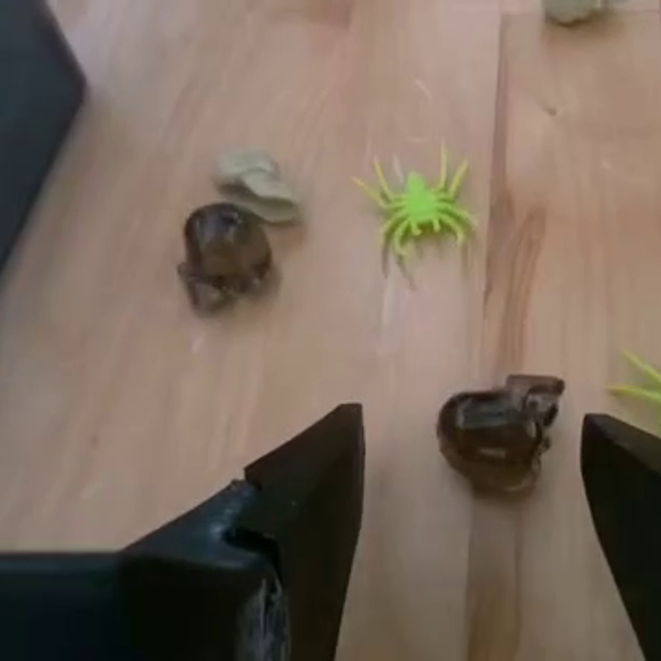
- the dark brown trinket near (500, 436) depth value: 0.10 m.
